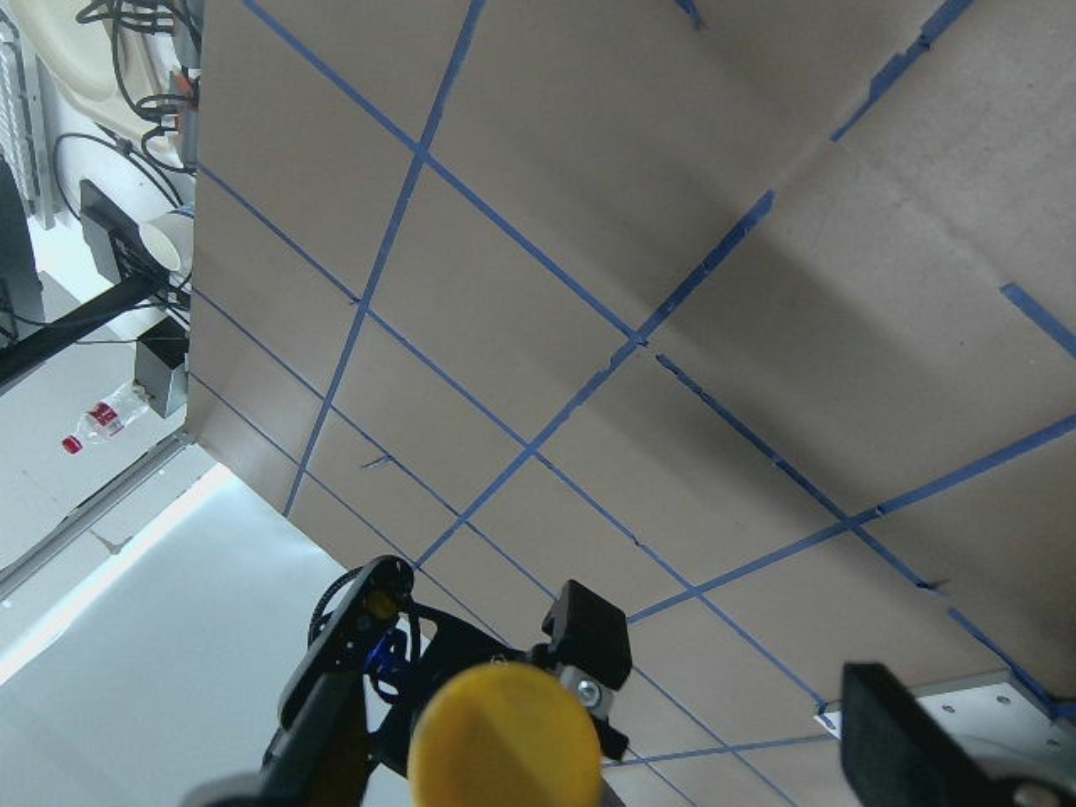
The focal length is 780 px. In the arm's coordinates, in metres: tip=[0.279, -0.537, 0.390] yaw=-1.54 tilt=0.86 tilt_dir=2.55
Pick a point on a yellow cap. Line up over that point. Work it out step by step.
Yellow cap: at (501, 738)
Going straight down, the gripper lands at: (982, 76)
Gap right in the image: about -0.014 m
Gap up in the image: about -0.008 m
Image right, in the arm's axes = (cos(yaw), sin(yaw)) = (cos(-1.54), sin(-1.54)) = (0.031, -1.000)
Image up, in the arm's axes = (-sin(yaw), cos(yaw)) = (1.000, 0.031)
Move = gap right * image right + gap up * image up = -0.014 * (0.031, -1.000) + (-0.008) * (1.000, 0.031) = (-0.008, 0.014) m
New position = tip + move = (0.279, -0.537) + (-0.008, 0.014) = (0.271, -0.523) m
Distance to move = sqrt((-0.008)^2 + 0.014^2) = 0.016 m
Already lined up (within 0.02 m)? 0.016 < 0.02, so yes
